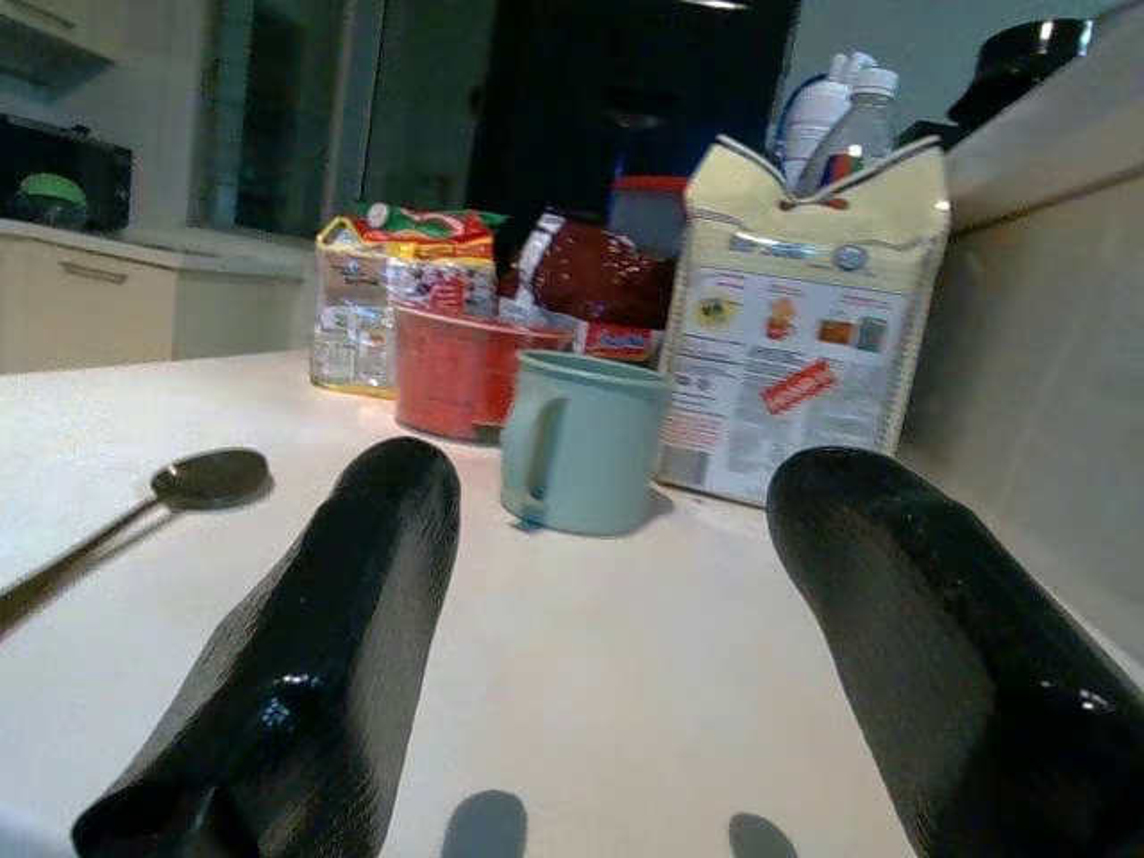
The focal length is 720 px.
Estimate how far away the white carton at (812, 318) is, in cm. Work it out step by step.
Physical size: about 15.0 cm
Edges: (674, 297), (921, 335)
Size in pixels = sqrt((921 - 674)^2 + (335 - 297)^2) = 250 px
Distance = focal length * physical size / size in pixels = 720 * 15.0 / 250 = 43.2 cm
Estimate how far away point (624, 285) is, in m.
0.539
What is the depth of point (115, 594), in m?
0.224
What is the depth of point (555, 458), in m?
0.352
